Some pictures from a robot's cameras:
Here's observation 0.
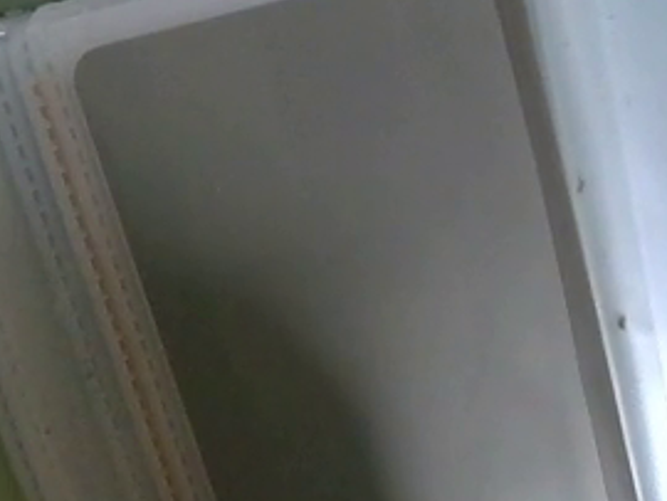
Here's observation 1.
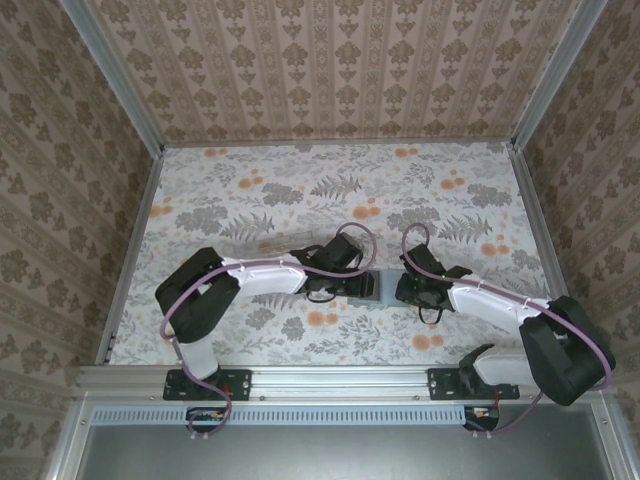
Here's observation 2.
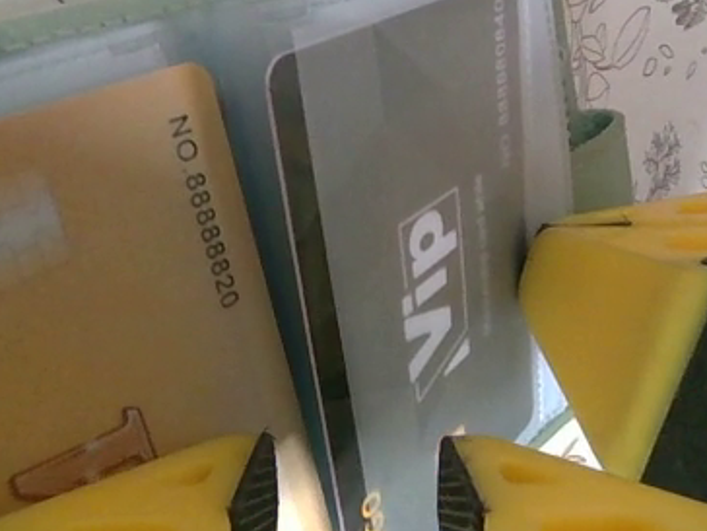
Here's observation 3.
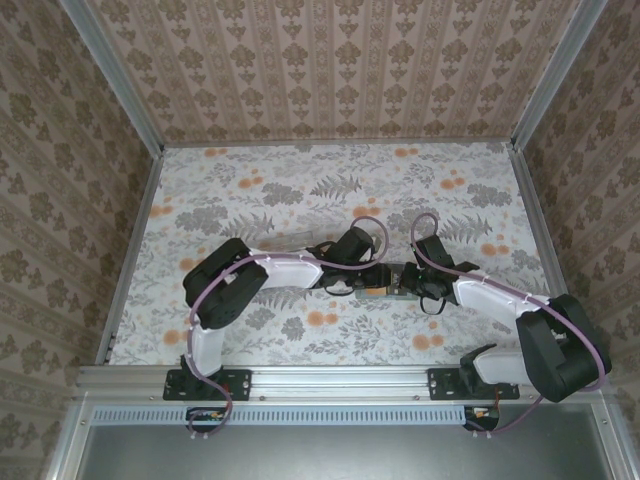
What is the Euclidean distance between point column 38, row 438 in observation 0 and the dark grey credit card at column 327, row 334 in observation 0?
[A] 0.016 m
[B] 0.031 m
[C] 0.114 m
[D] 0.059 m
[B]
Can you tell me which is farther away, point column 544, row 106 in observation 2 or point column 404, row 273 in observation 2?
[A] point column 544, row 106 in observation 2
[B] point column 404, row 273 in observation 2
[A]
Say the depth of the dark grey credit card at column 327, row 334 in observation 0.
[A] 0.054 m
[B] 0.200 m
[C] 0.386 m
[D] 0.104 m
[D]
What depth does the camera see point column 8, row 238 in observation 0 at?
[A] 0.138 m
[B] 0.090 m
[B]
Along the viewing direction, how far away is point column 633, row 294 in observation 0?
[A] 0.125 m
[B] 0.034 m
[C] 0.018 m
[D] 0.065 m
[A]
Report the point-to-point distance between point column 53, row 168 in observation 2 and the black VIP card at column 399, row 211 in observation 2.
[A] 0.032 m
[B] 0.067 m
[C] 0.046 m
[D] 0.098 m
[C]
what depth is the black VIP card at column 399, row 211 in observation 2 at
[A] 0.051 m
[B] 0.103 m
[B]
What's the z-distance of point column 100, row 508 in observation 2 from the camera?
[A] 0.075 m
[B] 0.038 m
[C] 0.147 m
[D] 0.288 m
[A]
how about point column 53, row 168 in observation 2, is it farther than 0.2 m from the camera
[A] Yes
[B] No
[B]
